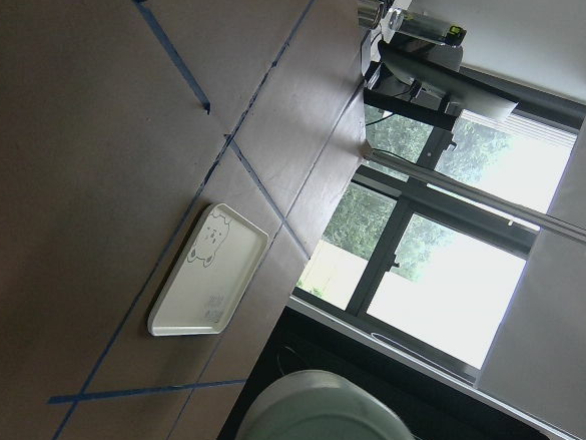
How far into the scene is the surface at 47,288, counting from the camera?
Options: 0.146 m | 0.082 m | 0.260 m | 0.461 m
-> 0.461 m
How far into the scene is the surface at 256,296, counting from the camera?
Options: 1.093 m | 0.513 m
-> 1.093 m
the surface at 75,59 further than 0.2 m from cam
Options: No | Yes
-> Yes
camera to the surface at 106,55 distance pls
Options: 0.200 m | 0.411 m
-> 0.411 m
Using depth, how far is the surface at 256,296 from the surface at 78,351?
Options: 0.568 m | 0.270 m | 0.128 m | 1.197 m
-> 0.568 m
